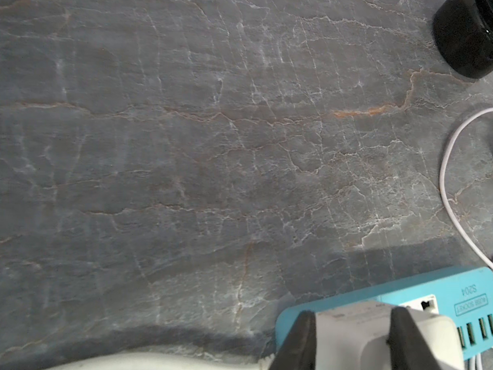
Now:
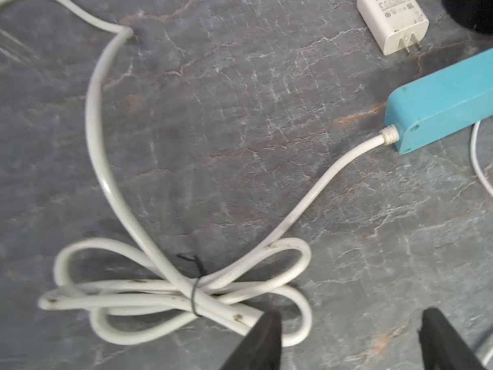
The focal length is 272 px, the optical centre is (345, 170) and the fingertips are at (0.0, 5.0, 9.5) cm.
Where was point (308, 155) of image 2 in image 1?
[299, 142]
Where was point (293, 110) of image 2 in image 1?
[286, 85]
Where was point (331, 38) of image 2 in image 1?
[333, 21]
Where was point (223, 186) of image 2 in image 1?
[180, 154]
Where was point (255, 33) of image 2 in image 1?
out of view
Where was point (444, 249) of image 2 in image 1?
[421, 266]
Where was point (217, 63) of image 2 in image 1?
out of view
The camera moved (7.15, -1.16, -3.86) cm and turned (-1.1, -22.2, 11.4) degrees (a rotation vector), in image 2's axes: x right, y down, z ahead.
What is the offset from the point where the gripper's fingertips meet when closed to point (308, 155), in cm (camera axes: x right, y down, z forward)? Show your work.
Same point in image 1: (299, 142)
Lens distortion: small
Without the rotation = (299, 142) rotated by (1.1, 22.2, -11.4) degrees = (400, 136)
Shift in x = 400 - 308 = 92 px
Pixels from centre = 400 - 345 = 55 px
Depth = (focal length * move right - pixels from centre * move ahead) / shift = (272 * 7.15 - 55 * (-3.86)) / 92 = (1944.8 - (-212.3)) / 92 = 2157.1 / 92 = 23.4 cm
Right of the camera = (x - centre x) * depth / focal length = (308 - 345) * 23.4 / 272 = -3.2 cm
Down from the camera = (y - centre y) * depth / focal length = (155 - 170) * 23.4 / 272 = -1.3 cm
Offset = (right, down, depth) - fingertips = (-3.2, -1.3, 23.4) - (0.0, 5.0, 9.5) = (-3.2, -6.3, 13.9) cm
Between the fingers? no
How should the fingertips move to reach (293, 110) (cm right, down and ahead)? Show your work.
Same point in image 1: (286, 85)
Lens distortion: small
Without the rotation = (286, 85) rotated by (1.1, 22.2, -11.4) degrees = (376, 84)
Shift in x = 376 - 293 = 83 px
Pixels from centre = 376 - 345 = 31 px
Depth = (focal length * move right - pixels from centre * move ahead) / shift = (272 * 7.15 - 31 * (-3.86)) / 83 = (1944.8 - (-119.66)) / 83 = 2064.46 / 83 = 24.9 cm
Right of the camera: about -4.8 cm
Down from the camera: about -5.1 cm
Offset = (right, down, depth) - fingertips = (-4.8, -5.1, 24.9) - (0.0, 5.0, 9.5) = (-4.8, -10.1, 15.4) cm
Between the fingers? no
